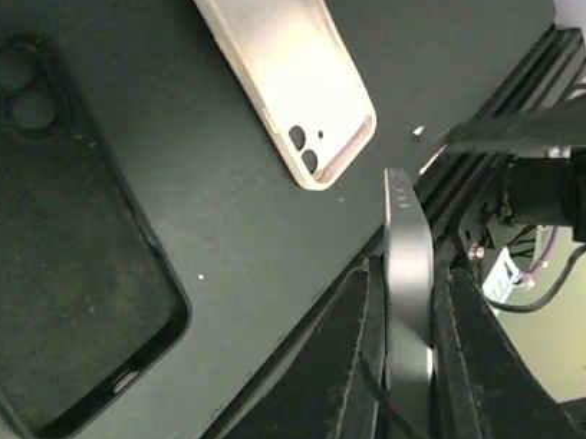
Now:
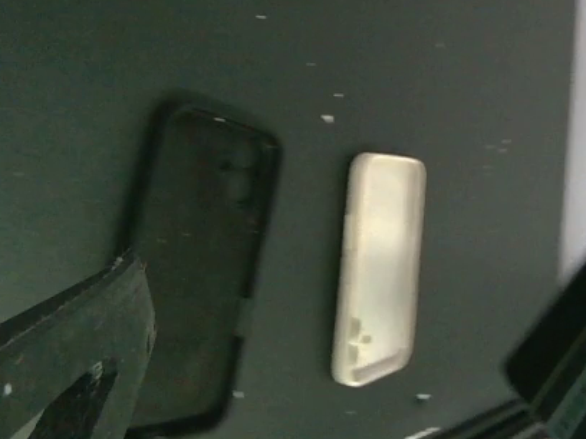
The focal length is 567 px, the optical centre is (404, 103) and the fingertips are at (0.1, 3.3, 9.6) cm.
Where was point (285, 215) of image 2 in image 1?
[127, 94]
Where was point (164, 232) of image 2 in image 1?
out of view
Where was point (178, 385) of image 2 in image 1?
[113, 327]
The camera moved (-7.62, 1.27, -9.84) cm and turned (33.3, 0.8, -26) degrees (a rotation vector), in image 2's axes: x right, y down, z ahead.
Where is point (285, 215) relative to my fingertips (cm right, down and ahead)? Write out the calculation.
Same point in image 1: (127, 94)
Lens distortion: small
Without the rotation = (127, 94) rotated by (-33.3, -0.8, 26) degrees = (44, 298)
Disparity in x = 44 - 285 = -241 px
Pixels from centre = 44 - 404 = -360 px
Depth = (focal length * move right - pixels from centre * move ahead) / disparity = (567 * (-7.62) - (-360) * (-9.84)) / (-241) = (-4320.54 - 3542.4) / (-241) = -7862.94 / (-241) = 32.6 cm
Right of the camera = (x - centre x) * depth / focal length = (285 - 404) * 32.6 / 567 = -6.8 cm
Down from the camera = (y - centre y) * depth / focal length = (215 - 103) * 32.6 / 567 = 6.4 cm
Offset = (right, down, depth) - fingertips = (-6.8, 6.4, 32.6) - (0.1, 3.3, 9.6) = (-6.9, 3.1, 23.0) cm
If I closed now, would that point be between the fingertips? no
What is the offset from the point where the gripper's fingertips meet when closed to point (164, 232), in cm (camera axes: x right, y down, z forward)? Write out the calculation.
Same point in image 1: out of view, so can't triangulate
Estimated depth ~ 25.7 cm
Right of the camera = (x - centre x) * depth / focal length = (164 - 404) * 25.7 / 567 = -10.9 cm
Down from the camera = (y - centre y) * depth / focal length = (232 - 103) * 25.7 / 567 = 5.8 cm
Offset = (right, down, depth) - fingertips = (-10.9, 5.8, 25.7) - (0.1, 3.3, 9.6) = (-11.0, 2.5, 16.1) cm
If I closed now, would that point be between the fingertips? no
